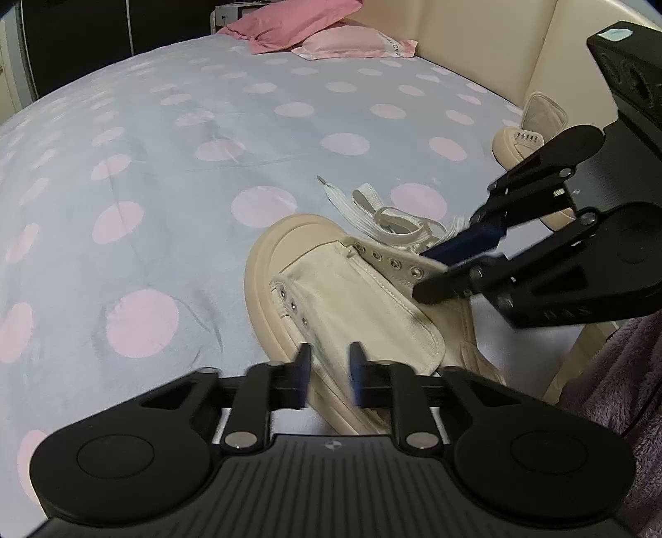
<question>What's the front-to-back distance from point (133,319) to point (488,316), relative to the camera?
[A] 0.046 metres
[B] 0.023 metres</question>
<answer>A</answer>
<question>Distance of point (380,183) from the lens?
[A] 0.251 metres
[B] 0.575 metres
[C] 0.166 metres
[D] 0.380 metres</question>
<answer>D</answer>
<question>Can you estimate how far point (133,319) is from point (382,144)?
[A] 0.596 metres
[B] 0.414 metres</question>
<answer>B</answer>
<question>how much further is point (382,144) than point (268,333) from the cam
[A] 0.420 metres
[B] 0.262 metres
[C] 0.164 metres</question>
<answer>B</answer>
